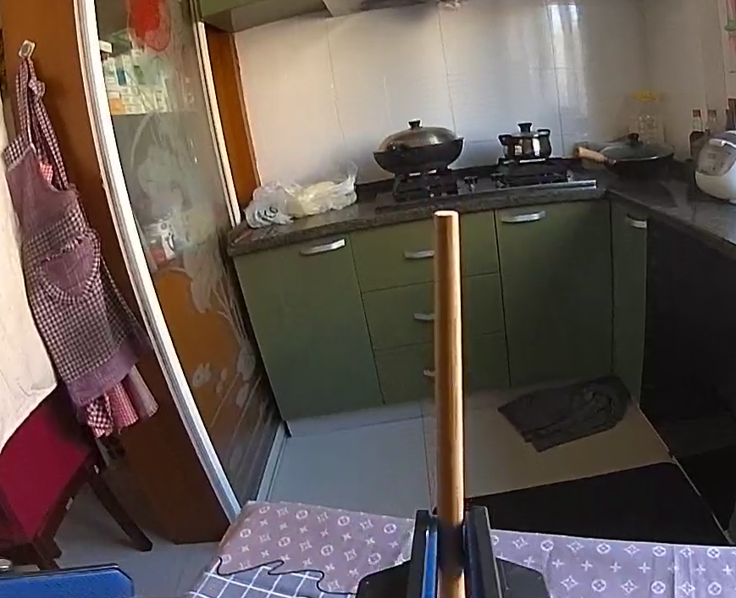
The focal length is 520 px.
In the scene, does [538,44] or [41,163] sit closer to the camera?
[41,163]

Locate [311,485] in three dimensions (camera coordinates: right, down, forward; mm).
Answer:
(-204, 625, 1690)

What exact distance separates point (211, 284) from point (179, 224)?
0.24m

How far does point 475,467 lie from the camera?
1.61 meters

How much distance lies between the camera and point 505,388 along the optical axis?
1888 millimetres

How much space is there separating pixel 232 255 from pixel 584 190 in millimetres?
1178

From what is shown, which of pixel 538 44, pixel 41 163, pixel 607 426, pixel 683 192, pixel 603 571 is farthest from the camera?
pixel 538 44

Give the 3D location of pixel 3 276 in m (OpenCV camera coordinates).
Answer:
(-0.873, -0.102, 1.029)

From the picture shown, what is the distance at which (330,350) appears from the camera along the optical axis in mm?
1853

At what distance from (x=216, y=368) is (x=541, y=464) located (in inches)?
41.86

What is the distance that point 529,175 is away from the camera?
1768mm

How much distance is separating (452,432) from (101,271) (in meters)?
1.25

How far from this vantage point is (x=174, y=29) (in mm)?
1480

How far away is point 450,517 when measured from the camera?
4.56 inches

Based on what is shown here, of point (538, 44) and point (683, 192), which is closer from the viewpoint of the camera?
point (683, 192)

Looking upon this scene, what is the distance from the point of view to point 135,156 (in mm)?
1232

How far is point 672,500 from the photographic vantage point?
121.2cm

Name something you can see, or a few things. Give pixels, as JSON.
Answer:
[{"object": "long wooden-handled utensil", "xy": [449, 370]}]
